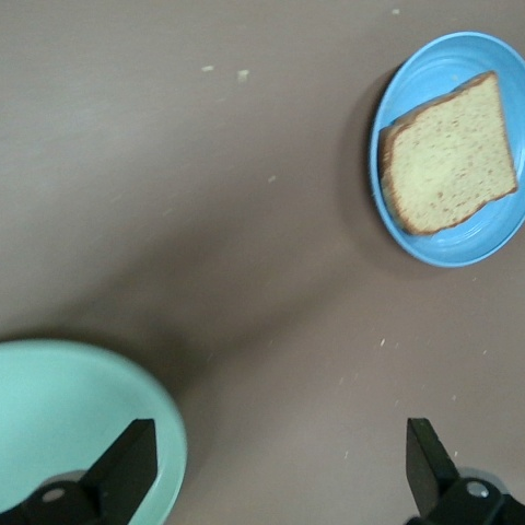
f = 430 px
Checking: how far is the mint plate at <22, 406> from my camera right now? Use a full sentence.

Measured from the camera, the mint plate at <22, 406> is 286mm away.

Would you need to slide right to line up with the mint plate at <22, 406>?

Nope

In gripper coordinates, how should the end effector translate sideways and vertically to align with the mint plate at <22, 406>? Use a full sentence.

To line the gripper up with the mint plate at <22, 406> in its own frame, it should move 186mm to the left and 43mm down.

